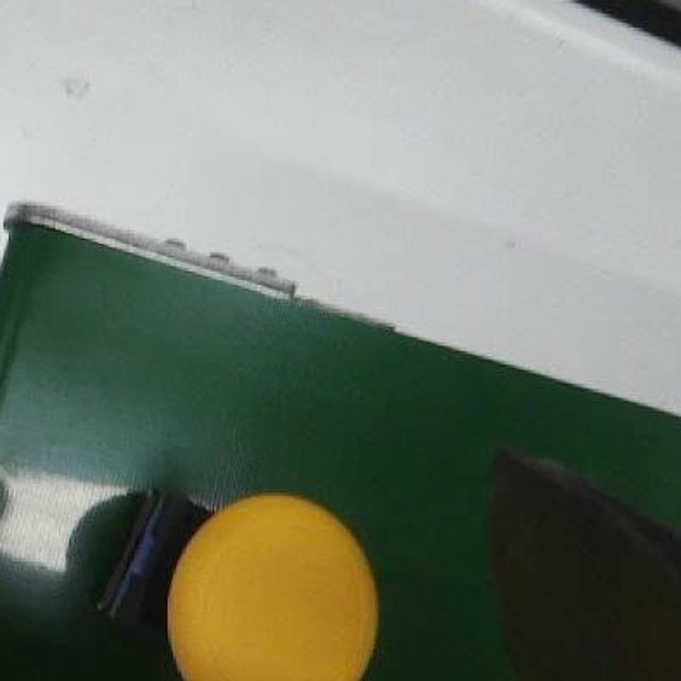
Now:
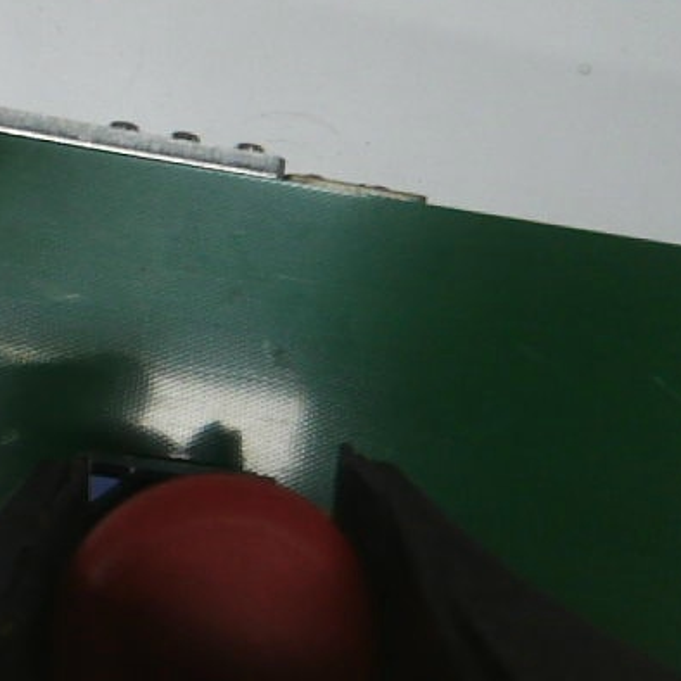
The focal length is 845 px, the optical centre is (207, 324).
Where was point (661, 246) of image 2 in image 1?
[565, 382]
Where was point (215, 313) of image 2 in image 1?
[234, 395]
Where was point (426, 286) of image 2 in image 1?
[393, 392]
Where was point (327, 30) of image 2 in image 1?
[316, 187]
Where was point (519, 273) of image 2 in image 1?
[462, 391]
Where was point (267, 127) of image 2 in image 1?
[263, 256]
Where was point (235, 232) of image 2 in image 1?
[255, 335]
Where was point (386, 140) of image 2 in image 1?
[355, 278]
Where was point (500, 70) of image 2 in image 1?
[446, 234]
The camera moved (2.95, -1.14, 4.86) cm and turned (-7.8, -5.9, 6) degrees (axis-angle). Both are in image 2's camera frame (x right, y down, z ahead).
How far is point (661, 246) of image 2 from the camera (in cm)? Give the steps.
In image 1: (565, 382)
Lens distortion: small
Corrected for the turn = (565, 382) rotated by (7.8, 5.9, -6) degrees = (672, 222)
Parallax in y = 222 - 246 = -24 px
Pixels from centre = 222 - 324 = -102 px
Depth = (focal length · move down - pixels from centre · move ahead) / parallax = (845 · (-1.14) - (-102) · 4.86) / (-24) = (-963.3 - (-495.72)) / (-24) = -467.58 / (-24) = 19.5 cm
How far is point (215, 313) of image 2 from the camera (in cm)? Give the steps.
In image 1: (234, 395)
Lens distortion: small
Corrected for the turn = (234, 395) rotated by (7.8, 5.9, -6) degrees = (323, 272)
Parallax in x = 323 - 215 = 108 px
Pixels from centre = 323 - 207 = 116 px
Depth = (focal length · move right - pixels from centre · move ahead) / parallax = (845 · 2.95 - 116 · 4.86) / 108 = (2492.75 - 563.76) / 108 = 1928.99 / 108 = 17.9 cm
